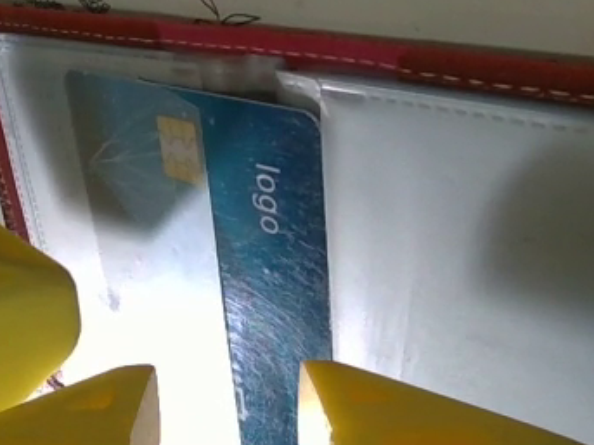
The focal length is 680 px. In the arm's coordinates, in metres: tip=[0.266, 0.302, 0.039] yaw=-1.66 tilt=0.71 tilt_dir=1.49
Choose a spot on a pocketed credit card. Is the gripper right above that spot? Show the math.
Pocketed credit card: pixel (245, 148)
Where the gripper would land: (333, 298)
Gap right in the image ~ -0.017 m
Gap up in the image ~ 0.024 m
Image right, in the arm's axes = (cos(yaw), sin(yaw)) = (cos(-1.66), sin(-1.66)) = (-0.089, -0.996)
Image up, in the arm's axes = (-sin(yaw), cos(yaw)) = (0.996, -0.089)
Move = gap right * image right + gap up * image up = -0.017 * (-0.089, -0.996) + 0.024 * (0.996, -0.089) = (0.025, 0.015) m
Goal = tip + move = (0.266, 0.302) + (0.025, 0.015) = (0.291, 0.317) m
Length of the move = sqrt(0.025**2 + 0.015**2) = 0.029 m
Lined up (within 0.02 m)? 0.029 >= 0.02, so no
